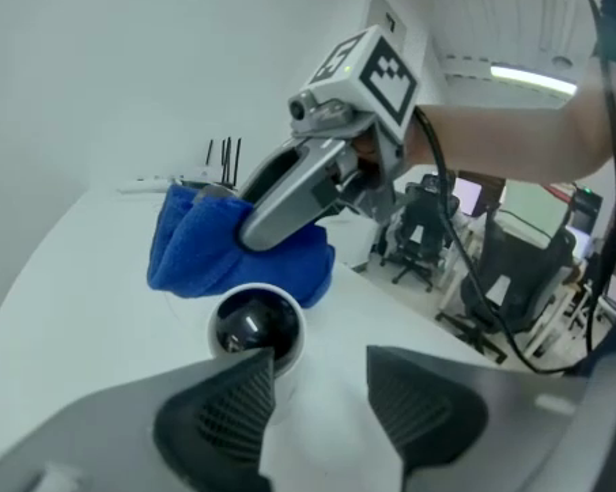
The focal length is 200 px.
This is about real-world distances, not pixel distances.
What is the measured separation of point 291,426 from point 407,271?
2119 millimetres

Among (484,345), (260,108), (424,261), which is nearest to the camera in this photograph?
(260,108)

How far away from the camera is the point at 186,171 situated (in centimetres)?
66.2

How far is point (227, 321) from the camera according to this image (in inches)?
4.61

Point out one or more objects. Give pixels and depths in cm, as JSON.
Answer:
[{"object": "cloth", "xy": [210, 250], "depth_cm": 11.6}]

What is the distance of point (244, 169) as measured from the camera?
1.023 m

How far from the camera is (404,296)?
1716 mm

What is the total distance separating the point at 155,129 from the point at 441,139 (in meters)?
0.984

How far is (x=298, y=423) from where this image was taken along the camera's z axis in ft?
0.470

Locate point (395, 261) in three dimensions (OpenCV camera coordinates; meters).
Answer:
(0.959, 0.171, 2.148)

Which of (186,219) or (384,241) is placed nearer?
(186,219)

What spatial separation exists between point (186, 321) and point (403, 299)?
1786 mm

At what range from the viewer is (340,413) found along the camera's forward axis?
0.156 meters

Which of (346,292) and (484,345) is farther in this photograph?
(484,345)

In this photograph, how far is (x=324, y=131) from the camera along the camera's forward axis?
14.3 cm

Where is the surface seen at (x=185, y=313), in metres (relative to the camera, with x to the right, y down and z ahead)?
(-0.155, 0.085, 0.230)

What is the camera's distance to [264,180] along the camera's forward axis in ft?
0.585

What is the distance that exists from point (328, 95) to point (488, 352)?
190.4cm
